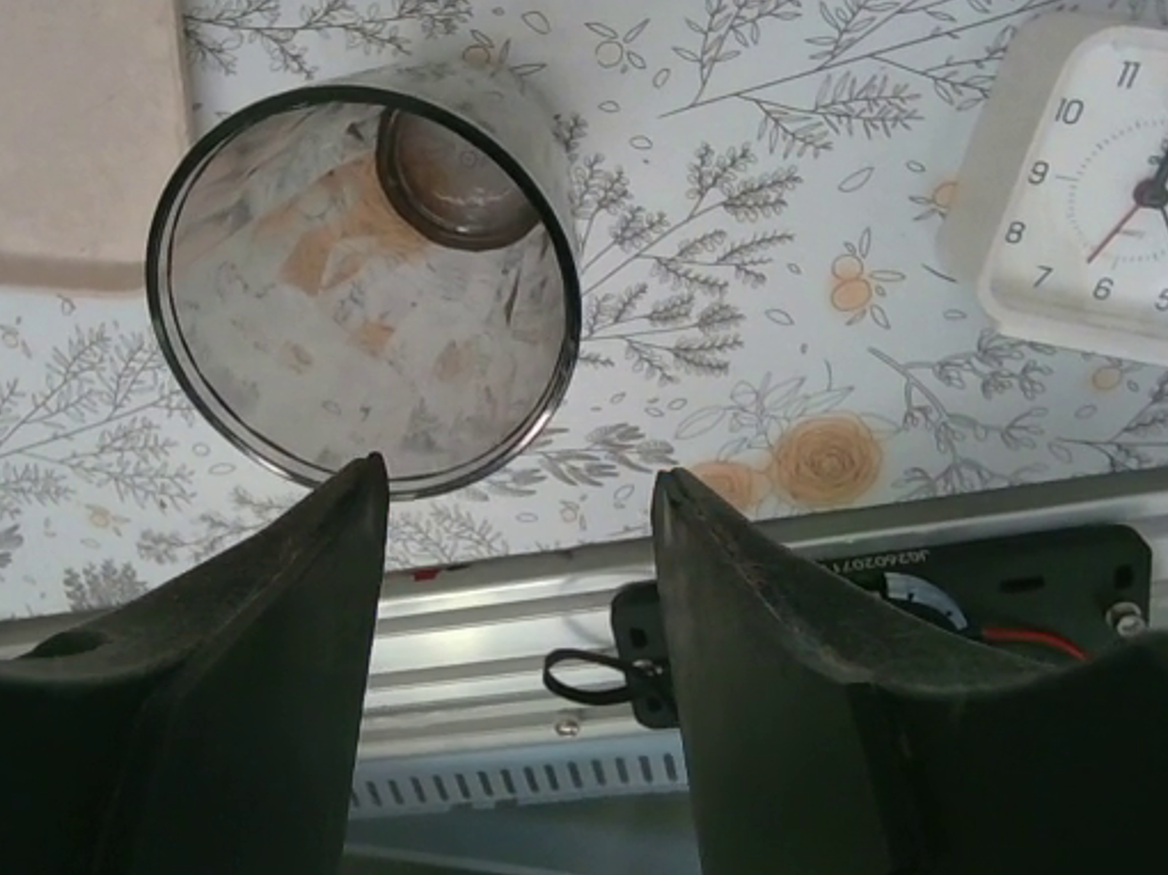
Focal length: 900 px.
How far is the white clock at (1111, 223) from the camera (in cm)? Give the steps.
Actual size ≈ 8.9 cm
Edge pixels: (1088, 350), (1147, 26)
Apparent size = √((1147 - 1088)² + (350 - 26)²) = 329 px
Depth = focal length × actual size / apparent size = 900 × 8.9 / 329 = 24.3 cm
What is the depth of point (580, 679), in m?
0.383
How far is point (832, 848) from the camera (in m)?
0.065
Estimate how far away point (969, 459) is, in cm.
32.4
